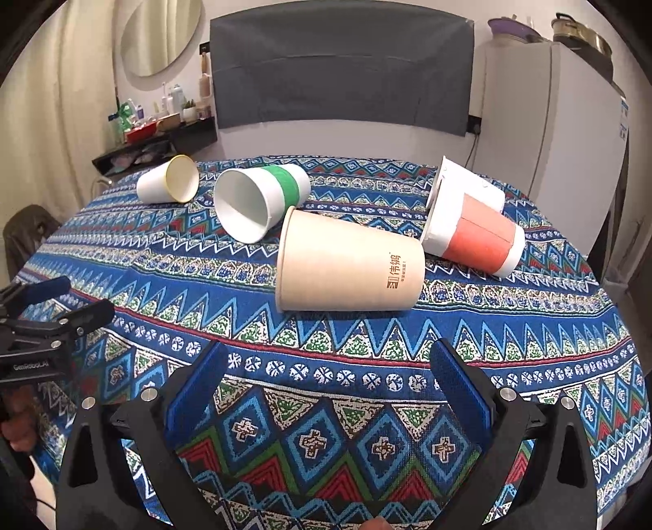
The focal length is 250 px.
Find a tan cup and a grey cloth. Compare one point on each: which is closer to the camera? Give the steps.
Tan cup: pixel (333, 263), depth ≈ 13.9 cm
Grey cloth: pixel (313, 59), depth ≈ 75.8 cm
Depths: 13.9 < 75.8
Closer to the camera: tan cup
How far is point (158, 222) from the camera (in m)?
0.286
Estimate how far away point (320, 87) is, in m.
0.841
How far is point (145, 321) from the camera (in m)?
0.163
